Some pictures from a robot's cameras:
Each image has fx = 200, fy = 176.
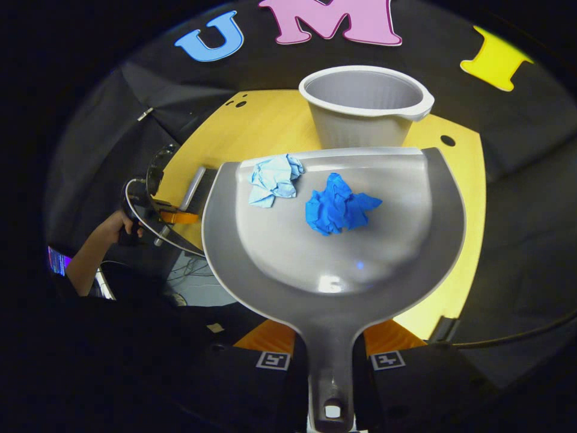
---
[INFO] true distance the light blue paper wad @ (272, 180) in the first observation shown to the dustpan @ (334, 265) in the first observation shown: 10 cm
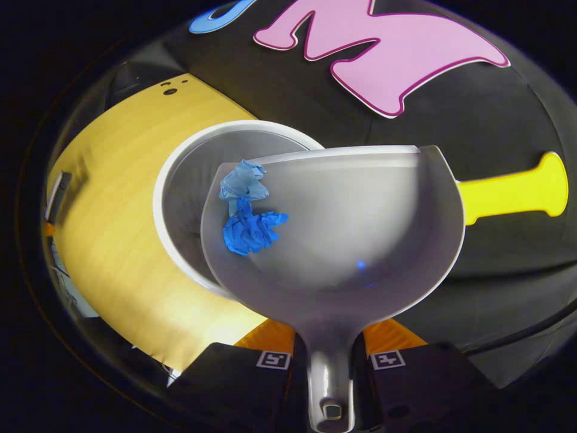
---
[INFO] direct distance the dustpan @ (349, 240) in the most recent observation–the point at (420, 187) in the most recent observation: 8 cm
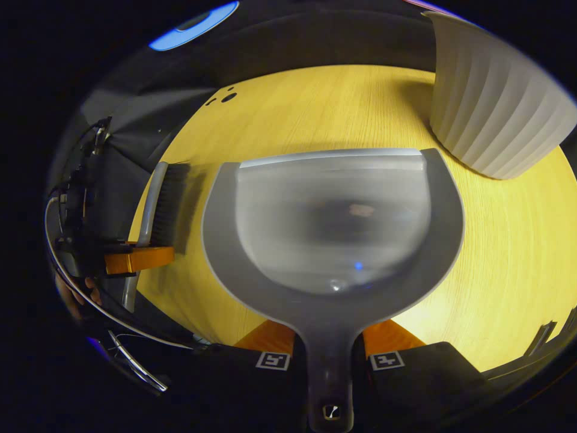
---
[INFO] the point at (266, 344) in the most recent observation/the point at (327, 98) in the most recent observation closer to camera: the point at (266, 344) in the most recent observation
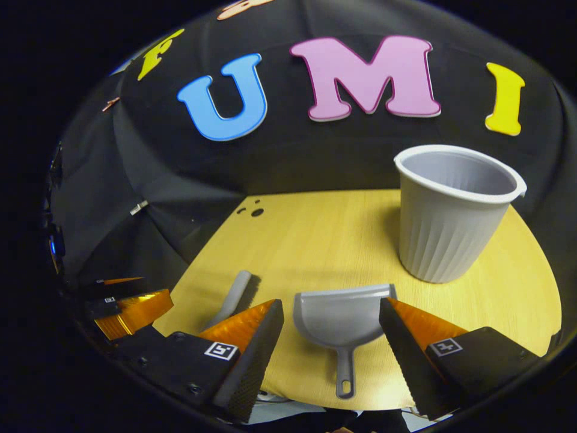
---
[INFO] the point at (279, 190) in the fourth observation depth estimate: 74 cm
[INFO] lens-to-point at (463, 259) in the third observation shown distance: 13 cm
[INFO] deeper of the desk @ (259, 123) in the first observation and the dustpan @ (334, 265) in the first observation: the desk
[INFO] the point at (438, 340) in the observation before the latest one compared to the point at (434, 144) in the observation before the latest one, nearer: the point at (438, 340) in the observation before the latest one
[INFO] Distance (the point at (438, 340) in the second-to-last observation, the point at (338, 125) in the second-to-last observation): 33 cm
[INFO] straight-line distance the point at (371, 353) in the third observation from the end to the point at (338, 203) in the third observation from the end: 13 cm
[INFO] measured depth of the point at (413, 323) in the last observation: 8 cm
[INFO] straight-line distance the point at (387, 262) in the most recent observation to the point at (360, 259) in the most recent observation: 7 cm
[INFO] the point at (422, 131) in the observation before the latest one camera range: 19 cm
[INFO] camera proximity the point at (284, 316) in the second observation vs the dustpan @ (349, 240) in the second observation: the point at (284, 316) in the second observation
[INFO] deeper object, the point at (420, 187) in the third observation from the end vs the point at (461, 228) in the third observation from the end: the point at (420, 187) in the third observation from the end
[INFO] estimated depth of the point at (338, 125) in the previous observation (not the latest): 24 cm
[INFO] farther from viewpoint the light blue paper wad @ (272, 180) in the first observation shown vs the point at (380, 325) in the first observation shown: the light blue paper wad @ (272, 180) in the first observation shown
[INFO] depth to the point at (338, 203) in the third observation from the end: 16 cm
